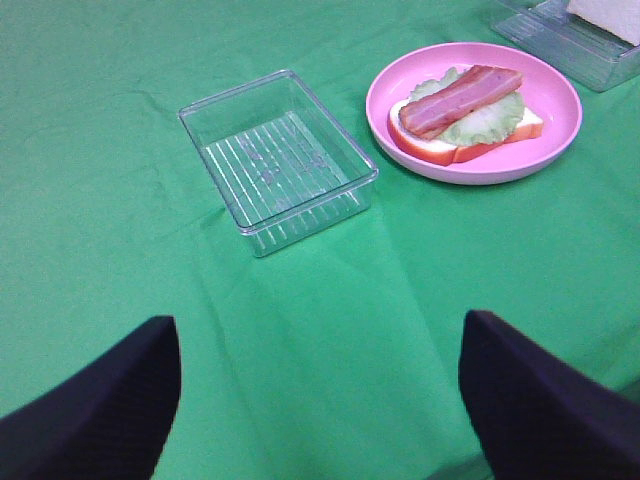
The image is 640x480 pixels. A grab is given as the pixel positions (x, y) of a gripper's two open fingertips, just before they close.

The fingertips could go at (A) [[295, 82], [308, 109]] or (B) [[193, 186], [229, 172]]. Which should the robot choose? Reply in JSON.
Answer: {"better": "B", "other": "finger_hits_object"}

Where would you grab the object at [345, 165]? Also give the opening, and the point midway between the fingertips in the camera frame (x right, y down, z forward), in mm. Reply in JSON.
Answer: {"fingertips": [[307, 145], [350, 126]], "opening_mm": 52, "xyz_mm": [12, -85, 510]}

